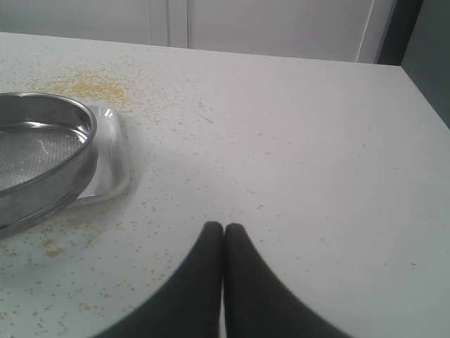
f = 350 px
| lateral move to align with the tray seen at (109, 155) | 5.2 in left |
| the sieve seen at (42, 158) left or right of hand | Left |
| forward distance from the fingertips along the gripper's axis to the tray seen at (109, 155) | 11.2 in |
| approach-axis distance from the fingertips to the sieve seen at (42, 158) | 10.4 in |
